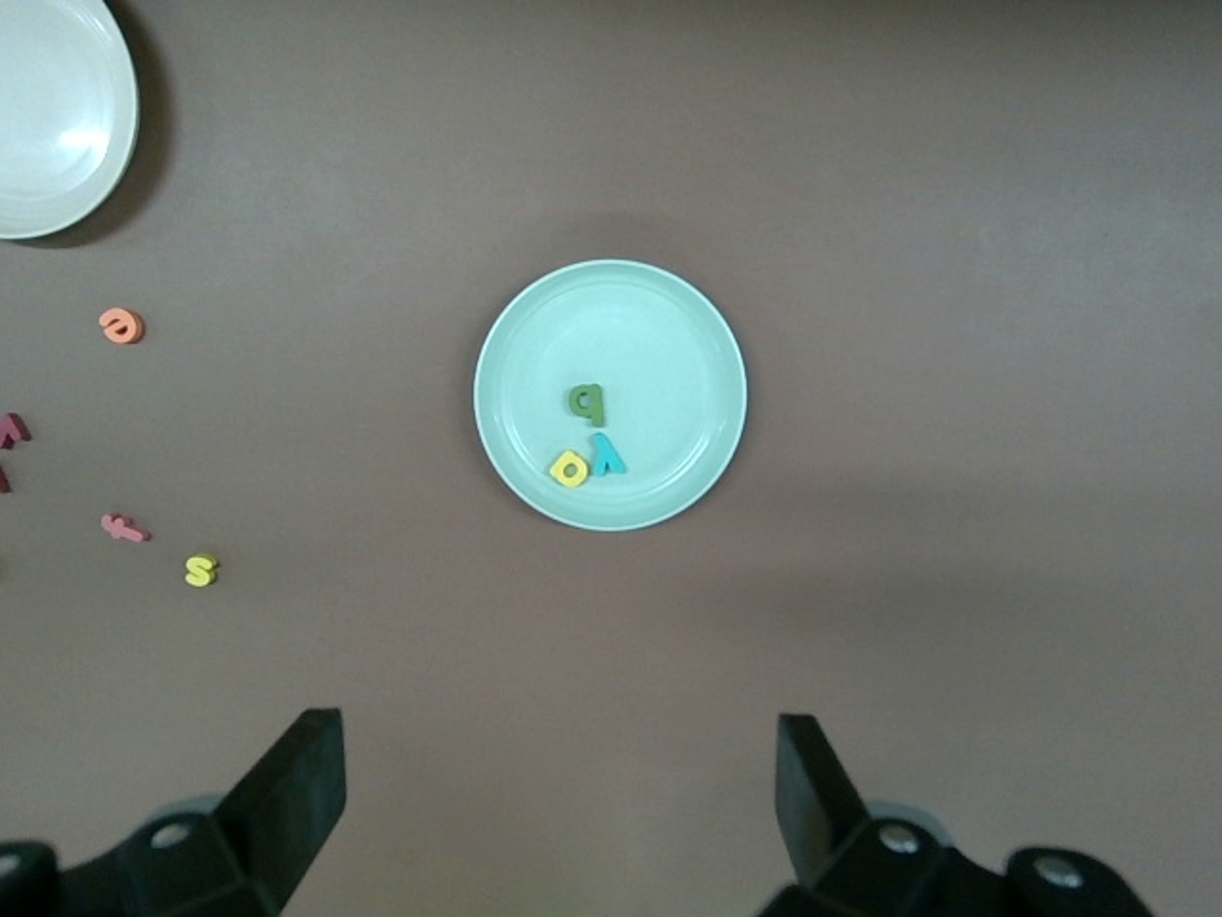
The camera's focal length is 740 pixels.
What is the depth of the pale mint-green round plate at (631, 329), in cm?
54.3
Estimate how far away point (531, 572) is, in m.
0.592
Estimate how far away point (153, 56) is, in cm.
51.7
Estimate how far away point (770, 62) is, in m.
0.522
